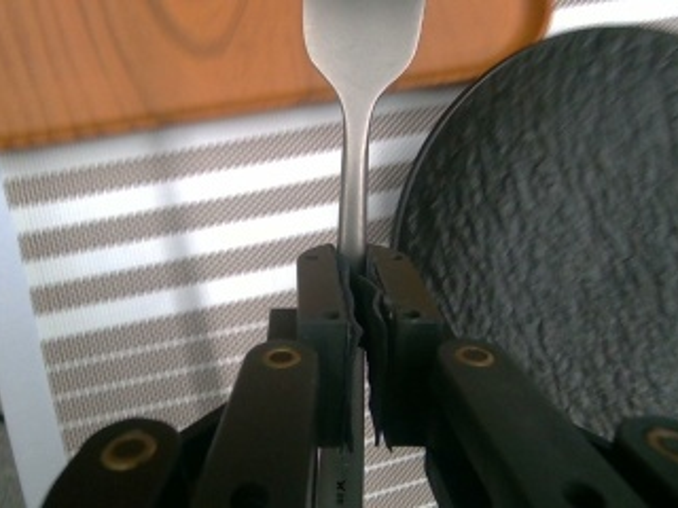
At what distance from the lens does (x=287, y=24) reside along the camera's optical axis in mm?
195

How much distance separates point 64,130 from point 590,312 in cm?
24.5

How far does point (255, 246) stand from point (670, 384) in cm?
20.7

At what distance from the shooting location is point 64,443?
0.190m

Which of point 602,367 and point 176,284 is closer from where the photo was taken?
point 176,284

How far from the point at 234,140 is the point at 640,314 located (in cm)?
20.5

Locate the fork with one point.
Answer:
(354, 128)

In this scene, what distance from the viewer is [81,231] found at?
186mm

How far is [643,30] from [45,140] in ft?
0.828

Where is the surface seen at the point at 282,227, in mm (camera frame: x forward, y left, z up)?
(201, 25, 12)

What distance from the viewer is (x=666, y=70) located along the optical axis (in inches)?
8.25

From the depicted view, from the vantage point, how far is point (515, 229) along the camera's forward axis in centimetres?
21.1

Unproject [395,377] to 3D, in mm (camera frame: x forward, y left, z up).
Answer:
(79, -9, -21)

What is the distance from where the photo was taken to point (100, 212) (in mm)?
187

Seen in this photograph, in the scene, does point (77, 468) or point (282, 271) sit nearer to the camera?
point (77, 468)

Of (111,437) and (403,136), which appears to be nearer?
(111,437)

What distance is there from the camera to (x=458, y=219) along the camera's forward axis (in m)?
0.201

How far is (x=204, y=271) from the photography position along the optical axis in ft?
0.643
